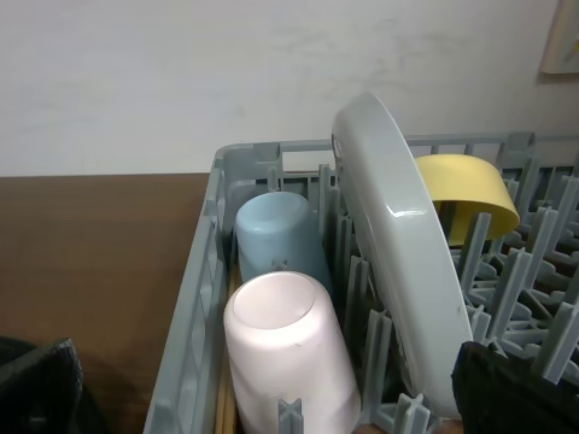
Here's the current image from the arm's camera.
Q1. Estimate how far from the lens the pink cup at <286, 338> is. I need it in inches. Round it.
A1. Close to 8in.

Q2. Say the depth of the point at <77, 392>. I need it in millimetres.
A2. 93mm, roughly.

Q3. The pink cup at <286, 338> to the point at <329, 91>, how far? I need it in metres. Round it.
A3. Just about 0.44m.

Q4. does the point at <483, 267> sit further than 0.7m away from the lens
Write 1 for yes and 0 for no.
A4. 0

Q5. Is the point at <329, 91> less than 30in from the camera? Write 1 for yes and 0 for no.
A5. 1

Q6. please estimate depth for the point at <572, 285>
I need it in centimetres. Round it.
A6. Roughly 33cm.

